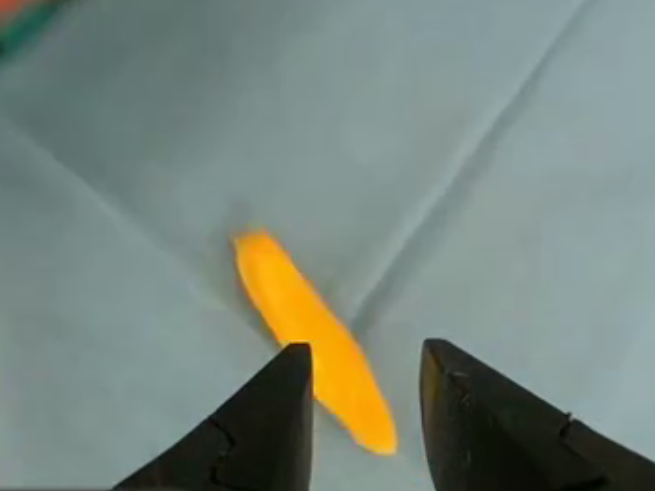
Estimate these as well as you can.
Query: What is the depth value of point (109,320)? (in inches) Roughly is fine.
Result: Approx. 6 inches
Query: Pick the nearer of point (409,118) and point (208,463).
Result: Point (208,463)
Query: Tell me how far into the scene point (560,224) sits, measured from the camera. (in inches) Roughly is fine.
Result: Approx. 8 inches
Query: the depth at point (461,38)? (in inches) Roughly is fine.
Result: Approx. 8 inches
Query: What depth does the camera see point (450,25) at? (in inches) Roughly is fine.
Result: Approx. 8 inches
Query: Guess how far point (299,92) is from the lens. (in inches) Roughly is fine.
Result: Approx. 7 inches
